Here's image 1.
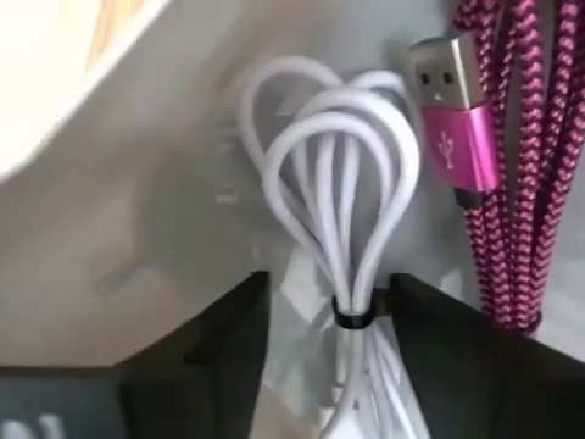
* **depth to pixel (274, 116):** 101mm.
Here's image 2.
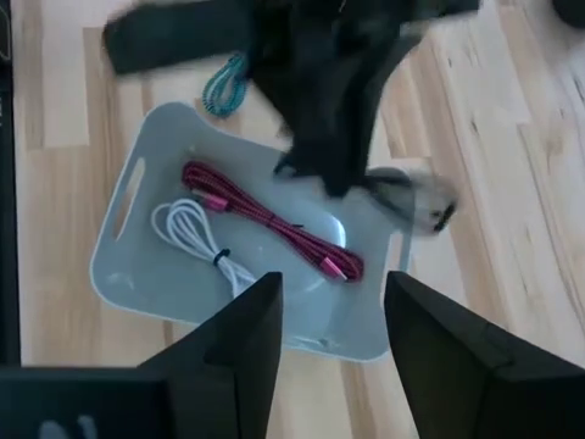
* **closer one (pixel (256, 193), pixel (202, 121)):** Pixel (202, 121).
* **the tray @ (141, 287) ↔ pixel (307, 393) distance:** 155mm.
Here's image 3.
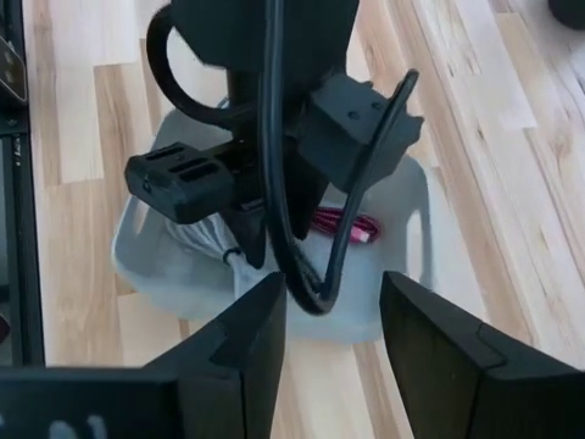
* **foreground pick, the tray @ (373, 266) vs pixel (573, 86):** The tray @ (373, 266).
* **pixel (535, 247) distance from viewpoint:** 381mm.
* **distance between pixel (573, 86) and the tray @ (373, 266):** 338mm.
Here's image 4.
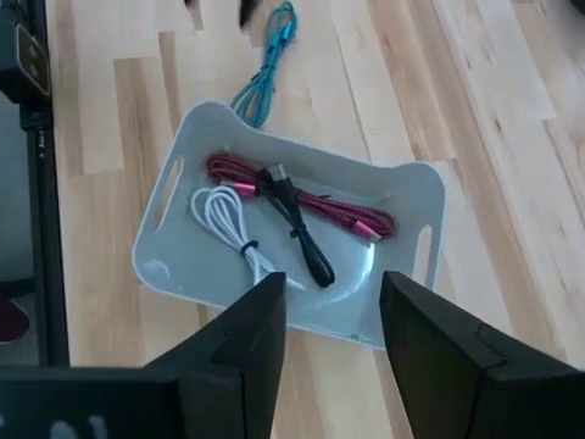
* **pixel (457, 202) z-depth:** 376mm.
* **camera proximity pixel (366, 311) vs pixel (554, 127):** Pixel (366, 311).
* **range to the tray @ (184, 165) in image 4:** 302mm.
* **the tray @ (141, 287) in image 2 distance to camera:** 305mm.
